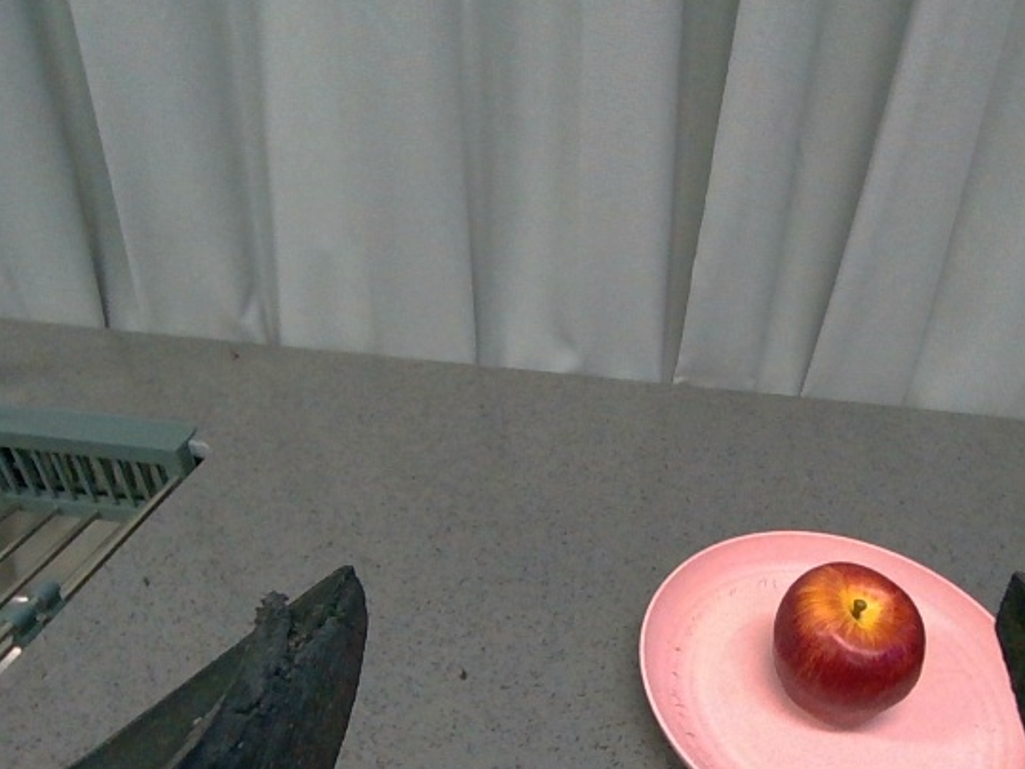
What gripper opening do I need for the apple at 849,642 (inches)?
3.1 inches
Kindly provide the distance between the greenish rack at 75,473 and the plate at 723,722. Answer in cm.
59.0 centimeters
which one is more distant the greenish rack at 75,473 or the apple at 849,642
the greenish rack
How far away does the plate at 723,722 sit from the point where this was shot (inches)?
16.3 inches
